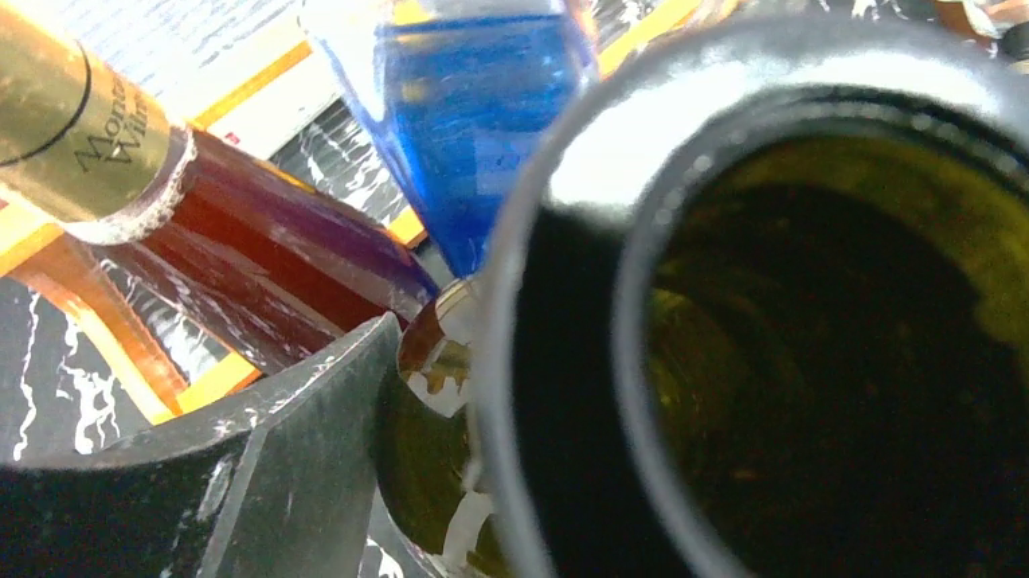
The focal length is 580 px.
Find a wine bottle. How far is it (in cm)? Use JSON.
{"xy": [278, 268], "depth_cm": 15.6}
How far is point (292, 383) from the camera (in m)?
0.099
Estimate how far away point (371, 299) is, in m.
0.199
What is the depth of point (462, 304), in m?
0.118
